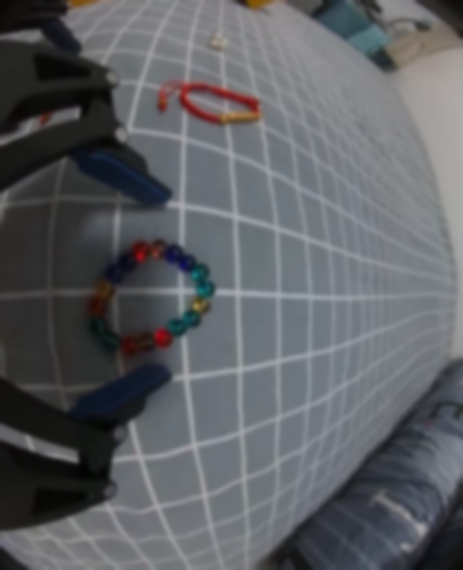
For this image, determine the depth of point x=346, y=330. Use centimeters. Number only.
21.7

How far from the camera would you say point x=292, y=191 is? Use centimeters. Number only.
17.9

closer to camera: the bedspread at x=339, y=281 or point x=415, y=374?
bedspread at x=339, y=281

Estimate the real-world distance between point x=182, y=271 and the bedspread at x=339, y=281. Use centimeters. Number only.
16.2

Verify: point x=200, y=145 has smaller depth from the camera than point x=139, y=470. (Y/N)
N

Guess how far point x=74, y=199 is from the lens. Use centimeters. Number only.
9.3

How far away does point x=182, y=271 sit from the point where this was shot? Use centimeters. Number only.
12.3

